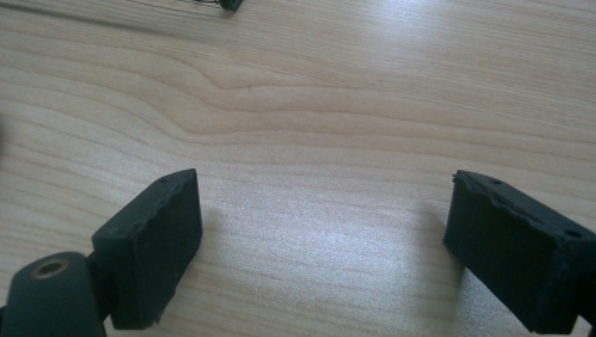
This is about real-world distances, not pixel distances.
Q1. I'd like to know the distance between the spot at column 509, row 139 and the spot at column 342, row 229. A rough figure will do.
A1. ~80 millimetres.

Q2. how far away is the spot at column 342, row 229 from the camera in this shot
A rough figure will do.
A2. ~105 millimetres.

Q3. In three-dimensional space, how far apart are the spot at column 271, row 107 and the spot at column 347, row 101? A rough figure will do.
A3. ~33 millimetres.

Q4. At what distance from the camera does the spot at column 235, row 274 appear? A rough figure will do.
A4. ~98 millimetres.

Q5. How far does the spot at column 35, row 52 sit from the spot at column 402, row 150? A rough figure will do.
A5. ~173 millimetres.

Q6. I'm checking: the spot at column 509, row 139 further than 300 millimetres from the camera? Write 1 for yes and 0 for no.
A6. 0

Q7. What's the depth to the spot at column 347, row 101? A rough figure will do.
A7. ~132 millimetres.

